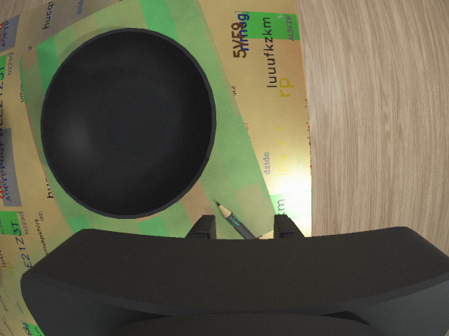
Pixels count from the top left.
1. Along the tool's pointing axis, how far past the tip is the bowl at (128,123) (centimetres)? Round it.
Looks like 8 cm.
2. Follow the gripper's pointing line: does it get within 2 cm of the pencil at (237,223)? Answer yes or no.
no
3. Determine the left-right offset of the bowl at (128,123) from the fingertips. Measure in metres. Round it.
About 0.10 m to the left, I think.
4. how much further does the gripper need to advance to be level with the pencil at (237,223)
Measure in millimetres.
86 mm or so.
